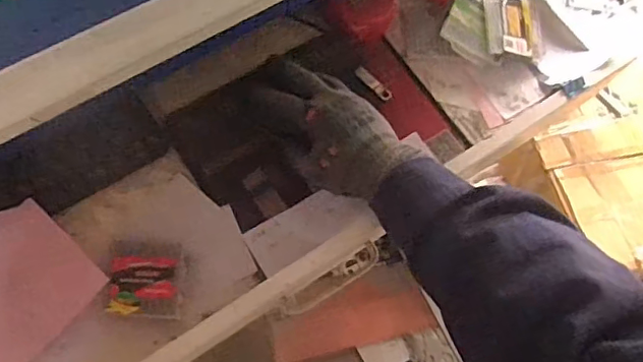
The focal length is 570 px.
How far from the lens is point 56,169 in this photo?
1.684 feet

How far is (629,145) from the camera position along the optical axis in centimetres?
126.6

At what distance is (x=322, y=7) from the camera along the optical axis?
0.61 meters

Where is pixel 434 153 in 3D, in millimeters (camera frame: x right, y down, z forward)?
(115, -28, 593)

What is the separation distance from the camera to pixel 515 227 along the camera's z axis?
0.42 m

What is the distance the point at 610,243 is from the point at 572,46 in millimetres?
669

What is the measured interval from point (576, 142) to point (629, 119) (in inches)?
5.40

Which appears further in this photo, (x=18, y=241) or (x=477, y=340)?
(x=18, y=241)

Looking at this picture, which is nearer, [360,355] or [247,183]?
[247,183]

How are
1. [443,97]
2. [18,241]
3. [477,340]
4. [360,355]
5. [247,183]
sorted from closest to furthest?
1. [477,340]
2. [18,241]
3. [247,183]
4. [443,97]
5. [360,355]

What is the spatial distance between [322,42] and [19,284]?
0.38m

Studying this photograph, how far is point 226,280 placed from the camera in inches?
19.98

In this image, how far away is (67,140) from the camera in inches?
20.39

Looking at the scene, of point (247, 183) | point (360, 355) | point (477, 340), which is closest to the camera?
point (477, 340)

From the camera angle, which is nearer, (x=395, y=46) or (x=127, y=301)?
(x=127, y=301)

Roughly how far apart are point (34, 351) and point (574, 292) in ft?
1.36

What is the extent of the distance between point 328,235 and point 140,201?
0.18 metres

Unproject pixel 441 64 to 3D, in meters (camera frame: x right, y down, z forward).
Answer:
(0.128, -0.126, 0.626)

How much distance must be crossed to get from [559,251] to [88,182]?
1.334 ft

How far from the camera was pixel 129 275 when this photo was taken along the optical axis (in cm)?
48.6

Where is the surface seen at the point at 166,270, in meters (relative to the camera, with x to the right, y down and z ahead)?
(-0.138, 0.080, 0.494)

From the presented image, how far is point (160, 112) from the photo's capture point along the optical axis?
1.840 ft

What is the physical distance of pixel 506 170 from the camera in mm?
1335
